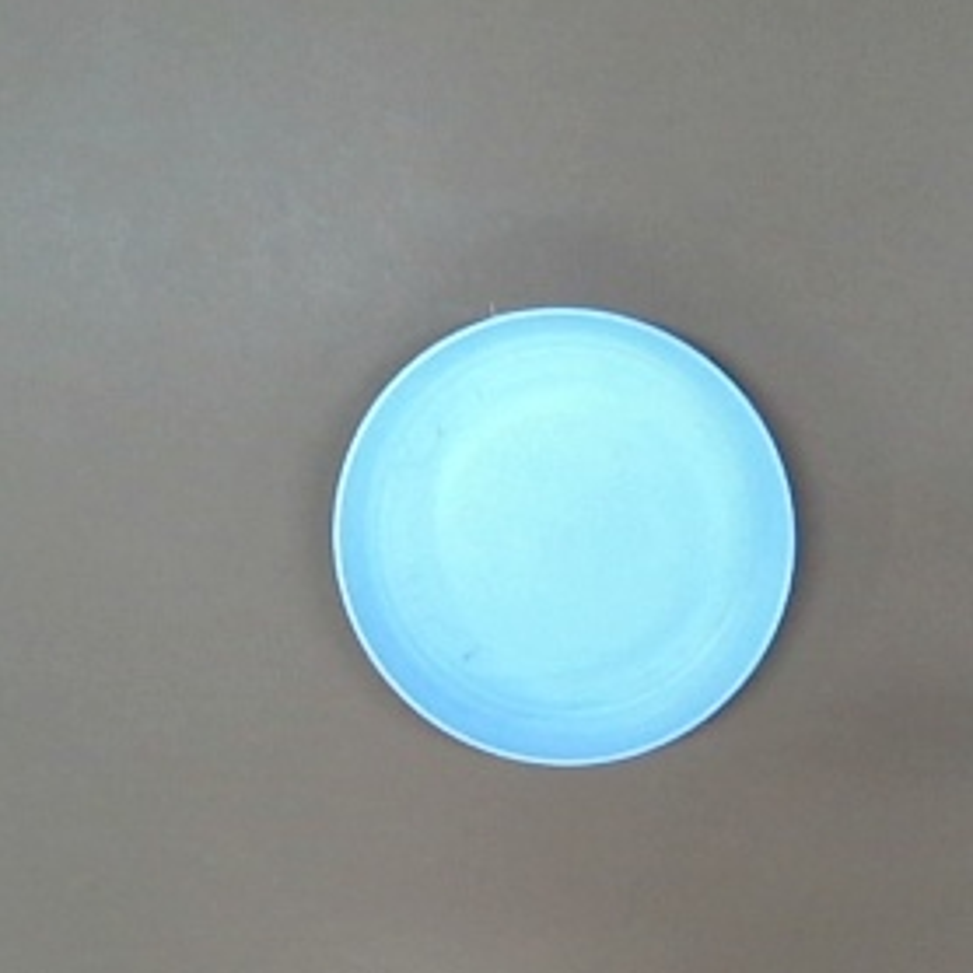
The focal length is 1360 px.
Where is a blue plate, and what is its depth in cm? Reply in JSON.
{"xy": [565, 509], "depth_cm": 59.7}
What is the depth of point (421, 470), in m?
0.59
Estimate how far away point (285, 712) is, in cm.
62.7
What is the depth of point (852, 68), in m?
0.56
